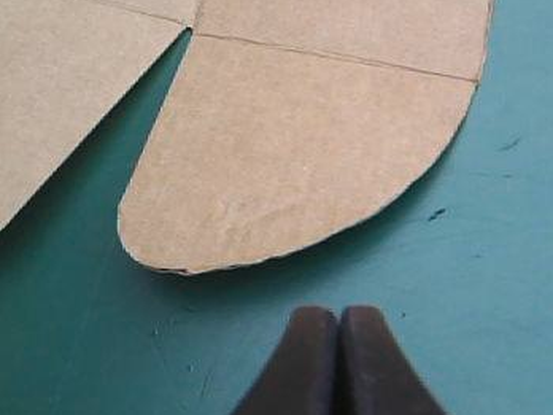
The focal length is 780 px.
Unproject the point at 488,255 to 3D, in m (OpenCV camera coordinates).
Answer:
(0.063, 0.014, 0.230)

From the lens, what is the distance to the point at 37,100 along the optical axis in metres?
0.263

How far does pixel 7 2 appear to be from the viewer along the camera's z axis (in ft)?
0.916

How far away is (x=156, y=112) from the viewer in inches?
10.21

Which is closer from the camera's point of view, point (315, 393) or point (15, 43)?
point (315, 393)

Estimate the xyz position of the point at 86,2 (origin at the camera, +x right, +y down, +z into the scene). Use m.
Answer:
(-0.066, -0.072, 0.276)

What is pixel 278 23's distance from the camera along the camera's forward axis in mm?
265

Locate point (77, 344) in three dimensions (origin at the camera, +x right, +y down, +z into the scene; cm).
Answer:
(-5.7, 3.9, 23.5)

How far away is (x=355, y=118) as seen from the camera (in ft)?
0.809

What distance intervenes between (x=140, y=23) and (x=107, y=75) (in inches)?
0.89

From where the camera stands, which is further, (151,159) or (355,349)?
(151,159)

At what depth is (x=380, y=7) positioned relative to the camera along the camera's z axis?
263mm

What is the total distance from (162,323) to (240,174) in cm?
4.9

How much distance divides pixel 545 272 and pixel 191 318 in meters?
0.104

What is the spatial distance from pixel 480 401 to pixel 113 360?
0.104 m

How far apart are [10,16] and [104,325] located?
11.6 cm

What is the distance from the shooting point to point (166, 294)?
23.7 cm

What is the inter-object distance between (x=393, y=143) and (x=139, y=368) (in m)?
0.100

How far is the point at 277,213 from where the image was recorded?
23.3cm

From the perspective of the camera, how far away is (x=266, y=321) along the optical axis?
23.1 cm

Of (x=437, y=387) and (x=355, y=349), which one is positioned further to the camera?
(x=437, y=387)
